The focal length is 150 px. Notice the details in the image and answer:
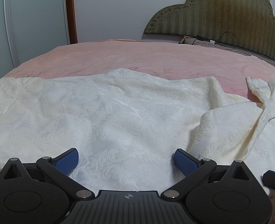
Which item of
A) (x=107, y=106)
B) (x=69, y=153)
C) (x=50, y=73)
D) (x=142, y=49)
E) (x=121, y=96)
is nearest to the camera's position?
(x=69, y=153)

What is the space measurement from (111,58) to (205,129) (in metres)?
0.373

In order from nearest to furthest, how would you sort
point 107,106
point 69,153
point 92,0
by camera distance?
point 69,153, point 107,106, point 92,0

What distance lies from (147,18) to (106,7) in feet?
1.469

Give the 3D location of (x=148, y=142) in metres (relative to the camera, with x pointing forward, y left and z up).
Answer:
(0.162, -0.012, -0.033)

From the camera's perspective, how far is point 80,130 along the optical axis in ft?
0.592

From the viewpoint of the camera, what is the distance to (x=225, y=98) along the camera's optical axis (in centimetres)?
20.3

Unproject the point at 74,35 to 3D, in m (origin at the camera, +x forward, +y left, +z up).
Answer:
(1.418, 0.702, 0.875)

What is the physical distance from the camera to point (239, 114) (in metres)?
0.159

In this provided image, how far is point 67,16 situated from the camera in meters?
1.269

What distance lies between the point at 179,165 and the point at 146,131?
0.059 meters

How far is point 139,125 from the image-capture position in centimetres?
18.1

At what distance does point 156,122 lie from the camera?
18.6cm

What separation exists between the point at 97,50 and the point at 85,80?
11.88 inches

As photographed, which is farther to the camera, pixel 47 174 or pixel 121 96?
pixel 121 96

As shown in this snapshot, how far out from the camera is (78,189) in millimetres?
64

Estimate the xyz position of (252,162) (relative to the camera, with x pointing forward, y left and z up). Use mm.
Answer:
(134, -140, -59)

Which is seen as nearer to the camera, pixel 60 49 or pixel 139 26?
pixel 60 49

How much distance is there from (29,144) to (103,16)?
5.187ft

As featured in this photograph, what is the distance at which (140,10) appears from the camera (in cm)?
123.7

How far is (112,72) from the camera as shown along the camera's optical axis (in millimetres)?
295

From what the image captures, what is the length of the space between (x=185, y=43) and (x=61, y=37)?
1.220 metres
